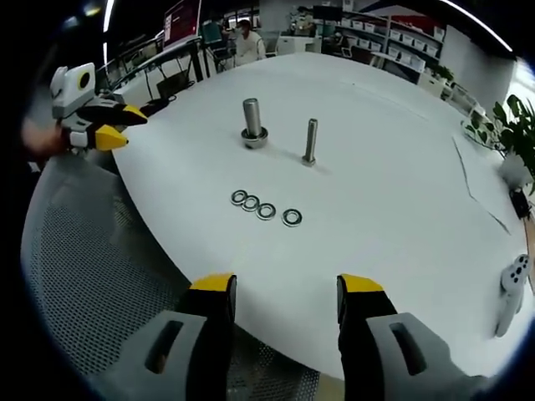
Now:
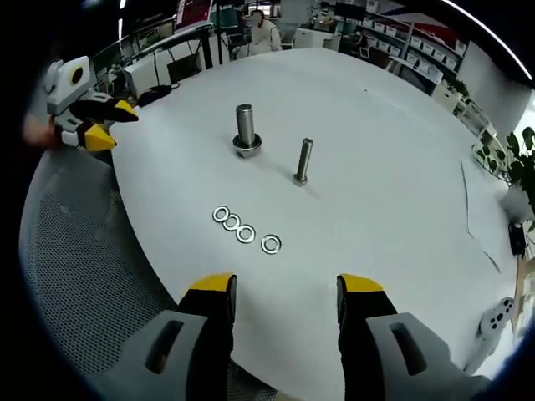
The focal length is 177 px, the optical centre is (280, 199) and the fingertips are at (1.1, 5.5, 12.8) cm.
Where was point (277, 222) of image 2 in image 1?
[295, 199]
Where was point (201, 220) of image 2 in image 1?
[219, 206]
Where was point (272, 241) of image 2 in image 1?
[293, 215]
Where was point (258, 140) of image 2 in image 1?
[265, 132]
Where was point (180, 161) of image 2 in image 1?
[191, 158]
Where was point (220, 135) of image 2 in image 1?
[227, 133]
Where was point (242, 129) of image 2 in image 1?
[250, 121]
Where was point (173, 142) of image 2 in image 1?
[181, 143]
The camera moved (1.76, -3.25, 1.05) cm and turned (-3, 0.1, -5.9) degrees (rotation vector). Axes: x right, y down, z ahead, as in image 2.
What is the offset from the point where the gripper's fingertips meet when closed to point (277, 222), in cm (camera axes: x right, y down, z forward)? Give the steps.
In image 1: (295, 199)
Lens distortion: small
With the camera's turn undone = (295, 199) rotated by (3, -0.1, 5.9) degrees = (295, 191)
Disparity in y = 191 - 222 = -31 px
Pixels from centre = 191 - 199 = -8 px
Depth = (focal length * move down - pixels from centre * move ahead) / disparity = (177 * (-3.25) - (-8) * 1.05) / (-31) = (-575.25 - (-8.4)) / (-31) = -566.85 / (-31) = 18.3 cm
Right of the camera = (x - centre x) * depth / focal length = (277 - 280) * 18.3 / 177 = -0.3 cm
Down from the camera = (y - centre y) * depth / focal length = (222 - 199) * 18.3 / 177 = 2.4 cm
Offset = (right, down, depth) - fingertips = (-0.3, 2.4, 18.3) - (1.1, 5.5, 12.8) = (-1.4, -3.1, 5.5) cm
Would closing now pinch that exact spot? no
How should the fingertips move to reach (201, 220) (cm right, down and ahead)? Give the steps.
In image 1: (219, 206)
Lens distortion: too large to triangulate
Depth: about 17.4 cm
Right of the camera: about -8.4 cm
Down from the camera: about 2.3 cm
Offset = (right, down, depth) - fingertips = (-8.4, 2.3, 17.4) - (1.1, 5.5, 12.8) = (-9.5, -3.2, 4.6) cm
Would closing now pinch that exact spot? no
